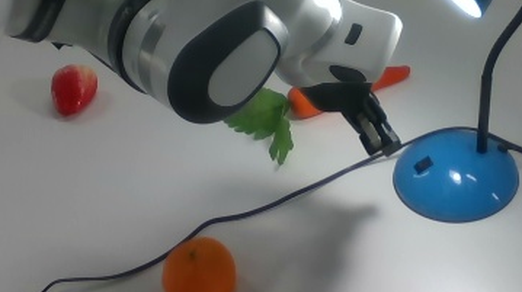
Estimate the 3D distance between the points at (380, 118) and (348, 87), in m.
0.086
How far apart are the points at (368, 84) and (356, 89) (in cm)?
1.5
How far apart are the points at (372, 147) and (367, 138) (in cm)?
1.7
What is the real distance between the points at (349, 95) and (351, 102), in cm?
0.9
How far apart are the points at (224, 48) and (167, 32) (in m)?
0.049
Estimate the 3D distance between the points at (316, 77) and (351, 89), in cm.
5.2
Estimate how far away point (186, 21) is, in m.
0.689
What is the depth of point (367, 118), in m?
0.845
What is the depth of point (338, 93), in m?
0.816
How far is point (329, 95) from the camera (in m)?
0.815
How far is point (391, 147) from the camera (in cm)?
92.3
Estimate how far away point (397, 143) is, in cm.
93.2
